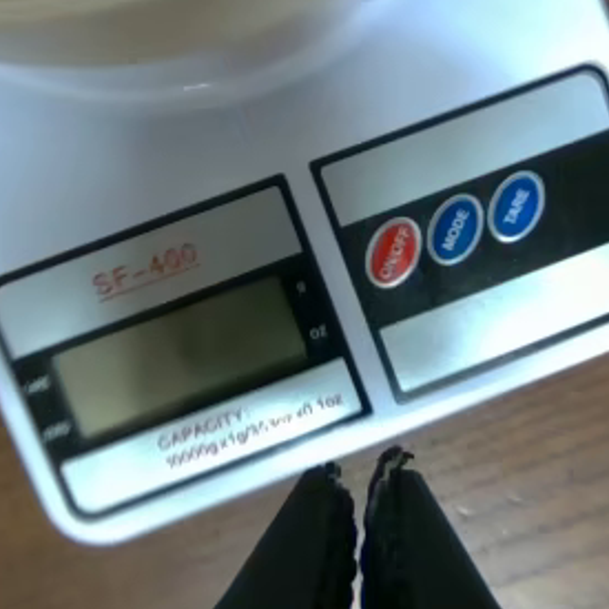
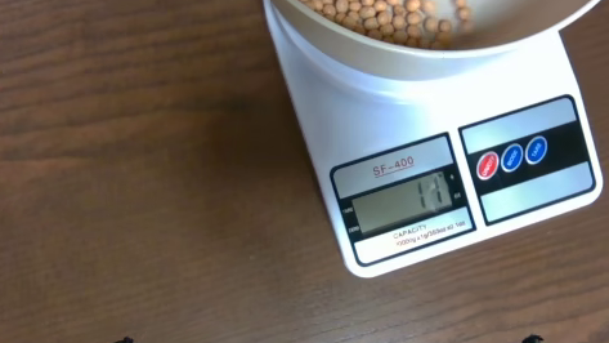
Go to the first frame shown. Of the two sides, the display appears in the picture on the left.
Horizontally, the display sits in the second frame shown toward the right.
